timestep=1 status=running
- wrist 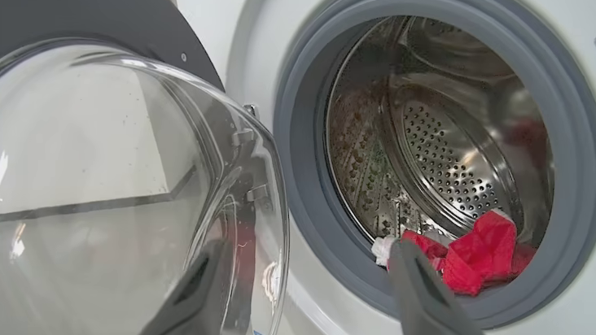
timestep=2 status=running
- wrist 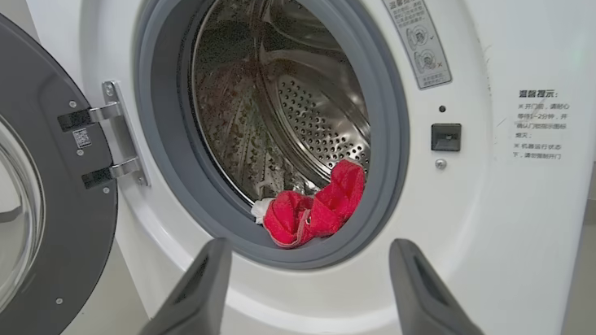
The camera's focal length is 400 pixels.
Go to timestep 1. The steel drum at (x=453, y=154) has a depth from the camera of 26.5 in.
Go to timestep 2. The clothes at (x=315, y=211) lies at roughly 18.6 in from the camera.
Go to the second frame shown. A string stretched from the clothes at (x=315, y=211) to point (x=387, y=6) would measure 9.8 in.
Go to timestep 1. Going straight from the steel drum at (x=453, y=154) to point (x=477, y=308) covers 14.4 in.
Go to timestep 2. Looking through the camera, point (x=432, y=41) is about 11.4 in away.
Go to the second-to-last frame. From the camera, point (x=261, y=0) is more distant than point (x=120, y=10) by 5.2 in.
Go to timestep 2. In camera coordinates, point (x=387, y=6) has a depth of 11.7 in.
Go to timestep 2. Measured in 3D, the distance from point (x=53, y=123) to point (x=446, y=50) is 16.4 in.
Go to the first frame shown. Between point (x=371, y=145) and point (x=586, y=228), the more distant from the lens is point (x=371, y=145).
